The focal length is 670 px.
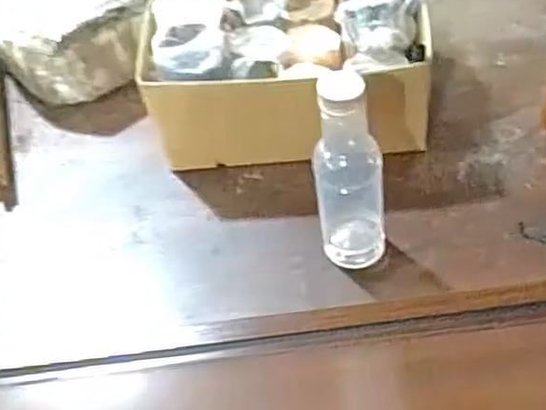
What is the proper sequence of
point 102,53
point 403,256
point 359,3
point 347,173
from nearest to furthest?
point 347,173
point 403,256
point 359,3
point 102,53

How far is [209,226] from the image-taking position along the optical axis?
0.763 meters

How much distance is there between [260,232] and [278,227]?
0.81 inches

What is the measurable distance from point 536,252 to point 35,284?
53.5 cm

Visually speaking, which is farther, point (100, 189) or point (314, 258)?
point (100, 189)

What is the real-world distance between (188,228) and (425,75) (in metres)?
0.309

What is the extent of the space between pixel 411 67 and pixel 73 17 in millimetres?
448

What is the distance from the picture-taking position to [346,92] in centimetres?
57.2

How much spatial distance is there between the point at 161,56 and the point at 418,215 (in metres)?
0.320

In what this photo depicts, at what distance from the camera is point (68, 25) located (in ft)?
3.021

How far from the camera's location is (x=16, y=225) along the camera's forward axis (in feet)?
2.652

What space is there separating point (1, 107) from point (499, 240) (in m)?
0.637

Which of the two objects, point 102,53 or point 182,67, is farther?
point 102,53

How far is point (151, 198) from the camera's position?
2.620ft

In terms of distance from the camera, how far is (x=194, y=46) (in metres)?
0.758

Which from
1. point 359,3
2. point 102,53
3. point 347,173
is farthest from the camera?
point 102,53

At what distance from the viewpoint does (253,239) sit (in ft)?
2.427

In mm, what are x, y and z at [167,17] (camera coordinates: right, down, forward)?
(-110, -203, 801)

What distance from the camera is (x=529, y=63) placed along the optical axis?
2.855ft

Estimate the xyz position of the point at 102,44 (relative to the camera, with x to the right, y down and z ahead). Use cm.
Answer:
(-20.0, -19.0, 89.6)

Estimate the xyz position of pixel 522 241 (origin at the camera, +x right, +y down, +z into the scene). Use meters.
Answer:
(0.266, 0.037, 0.685)

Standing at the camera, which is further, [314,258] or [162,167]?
[162,167]

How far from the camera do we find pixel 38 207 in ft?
2.684
